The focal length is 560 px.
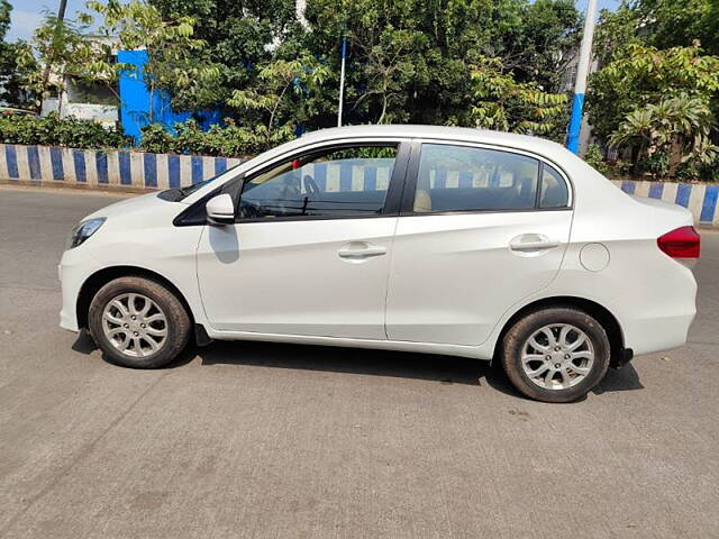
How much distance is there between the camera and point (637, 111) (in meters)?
11.3

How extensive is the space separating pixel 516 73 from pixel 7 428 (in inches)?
680

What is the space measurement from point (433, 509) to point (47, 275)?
201 inches

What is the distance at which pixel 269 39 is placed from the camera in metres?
14.8

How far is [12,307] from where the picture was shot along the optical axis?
5.02 metres

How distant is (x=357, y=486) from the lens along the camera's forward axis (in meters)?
2.74

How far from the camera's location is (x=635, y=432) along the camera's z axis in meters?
3.35

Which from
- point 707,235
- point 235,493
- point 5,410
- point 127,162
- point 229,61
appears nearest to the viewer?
point 235,493

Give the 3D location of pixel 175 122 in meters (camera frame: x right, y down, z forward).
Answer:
(-4.43, -3.54, 13.49)

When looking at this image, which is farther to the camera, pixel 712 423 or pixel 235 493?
pixel 712 423

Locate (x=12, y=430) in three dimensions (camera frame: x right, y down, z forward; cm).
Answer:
(-191, 89, 308)

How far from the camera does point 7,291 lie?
545 centimetres

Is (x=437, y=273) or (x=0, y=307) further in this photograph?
(x=0, y=307)

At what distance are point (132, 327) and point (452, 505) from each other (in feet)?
8.01

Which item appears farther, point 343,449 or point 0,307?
point 0,307

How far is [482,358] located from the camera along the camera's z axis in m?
3.69

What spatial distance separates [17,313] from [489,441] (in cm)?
412

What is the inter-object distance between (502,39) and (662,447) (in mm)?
15670

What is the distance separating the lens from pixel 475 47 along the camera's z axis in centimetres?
1383

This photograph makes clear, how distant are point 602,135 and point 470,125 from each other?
11.6 feet

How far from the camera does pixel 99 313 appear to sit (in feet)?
12.6

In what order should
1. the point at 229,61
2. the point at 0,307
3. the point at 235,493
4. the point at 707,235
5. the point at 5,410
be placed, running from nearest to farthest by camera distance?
the point at 235,493, the point at 5,410, the point at 0,307, the point at 707,235, the point at 229,61

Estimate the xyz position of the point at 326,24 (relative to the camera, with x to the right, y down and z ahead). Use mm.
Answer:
(-790, -5850, 13328)
